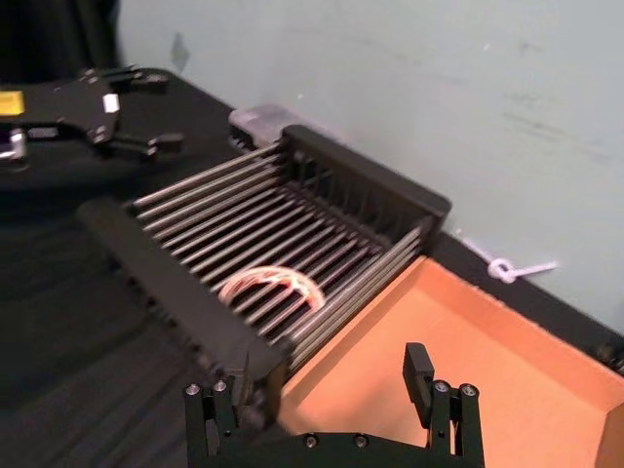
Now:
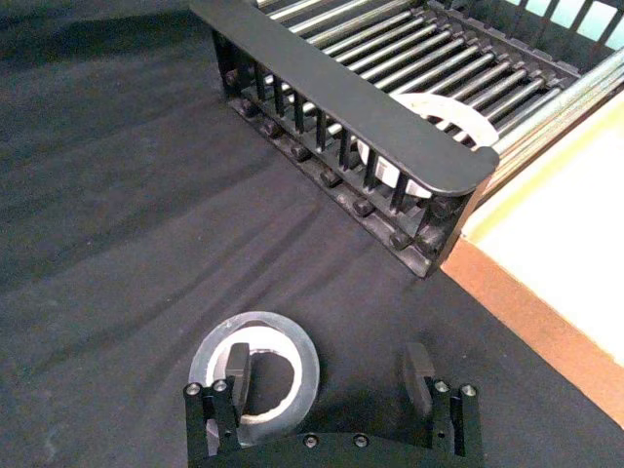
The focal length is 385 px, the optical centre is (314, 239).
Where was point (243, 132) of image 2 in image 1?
[123, 300]
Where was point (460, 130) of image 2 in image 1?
[300, 296]
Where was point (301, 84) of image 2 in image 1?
[154, 289]
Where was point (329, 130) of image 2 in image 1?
hidden
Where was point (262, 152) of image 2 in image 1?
[138, 319]
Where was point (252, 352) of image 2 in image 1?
out of view
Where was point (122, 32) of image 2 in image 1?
[22, 203]
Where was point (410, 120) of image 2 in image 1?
[230, 320]
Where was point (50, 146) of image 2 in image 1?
out of view
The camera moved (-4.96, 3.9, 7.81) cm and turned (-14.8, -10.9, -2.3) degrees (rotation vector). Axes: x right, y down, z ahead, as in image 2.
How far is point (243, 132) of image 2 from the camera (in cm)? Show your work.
Same point in image 1: (123, 300)
Lens distortion: small
Corrected for the turn = (123, 300) rotated by (14.8, 10.9, 2.3) degrees = (208, 193)
Shift in y = 193 - 132 = 61 px
Pixels from centre = 193 - 239 = -46 px
Depth = (focal length * move down - pixels from centre * move ahead) / shift = (385 * 3.9 - (-46) * 7.81) / 61 = (1501.5 - (-359.26)) / 61 = 1860.76 / 61 = 30.5 cm
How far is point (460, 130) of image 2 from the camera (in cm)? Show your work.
Same point in image 1: (300, 296)
Lens distortion: small
Corrected for the turn = (300, 296) rotated by (14.8, 10.9, 2.3) degrees = (374, 197)
Shift in x = 374 - 460 = -86 px
Pixels from centre = 374 - 314 = 60 px
Depth = (focal length * move right - pixels from centre * move ahead) / shift = (385 * (-4.96) - 60 * 7.81) / (-86) = (-1909.6 - 468.6) / (-86) = -2378.2 / (-86) = 27.7 cm
